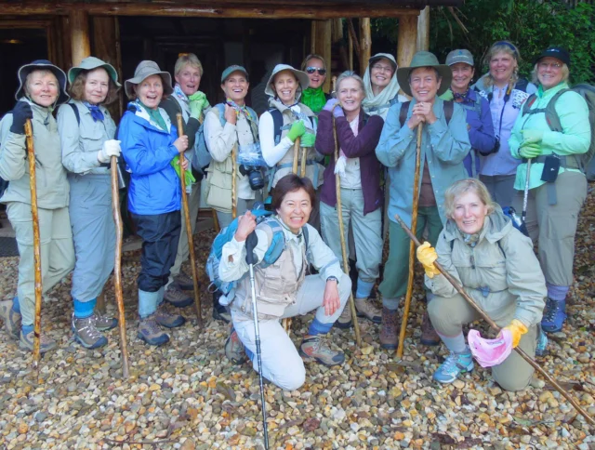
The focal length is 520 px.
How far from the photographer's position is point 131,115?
4.04 m

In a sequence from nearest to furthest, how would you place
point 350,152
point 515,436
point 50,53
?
point 515,436, point 350,152, point 50,53

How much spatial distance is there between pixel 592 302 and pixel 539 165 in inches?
67.2

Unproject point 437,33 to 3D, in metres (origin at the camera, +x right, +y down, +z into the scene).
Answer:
(2.09, -2.87, 7.85)

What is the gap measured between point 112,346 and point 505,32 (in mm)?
7071

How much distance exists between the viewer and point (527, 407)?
345cm

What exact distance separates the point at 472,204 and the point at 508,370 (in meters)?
1.17

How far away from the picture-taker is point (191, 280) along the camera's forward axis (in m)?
5.35

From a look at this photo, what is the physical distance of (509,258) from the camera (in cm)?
338

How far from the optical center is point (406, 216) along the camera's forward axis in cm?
401

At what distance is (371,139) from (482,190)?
3.33ft

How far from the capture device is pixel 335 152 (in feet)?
14.0

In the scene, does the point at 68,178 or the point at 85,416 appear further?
the point at 68,178

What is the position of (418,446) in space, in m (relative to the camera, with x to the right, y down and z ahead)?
(0.73, 1.33, 3.14)

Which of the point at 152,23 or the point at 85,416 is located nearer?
the point at 85,416

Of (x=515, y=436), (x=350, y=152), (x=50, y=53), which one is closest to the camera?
(x=515, y=436)

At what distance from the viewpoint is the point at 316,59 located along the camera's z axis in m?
5.05

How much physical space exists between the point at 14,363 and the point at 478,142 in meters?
3.98

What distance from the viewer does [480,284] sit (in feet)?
11.6

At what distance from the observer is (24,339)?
4.25m

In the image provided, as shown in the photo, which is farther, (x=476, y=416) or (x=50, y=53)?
(x=50, y=53)

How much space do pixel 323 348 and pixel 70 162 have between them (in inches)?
93.6

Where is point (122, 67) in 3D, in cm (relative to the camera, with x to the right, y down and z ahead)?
(-273, -246, 818)
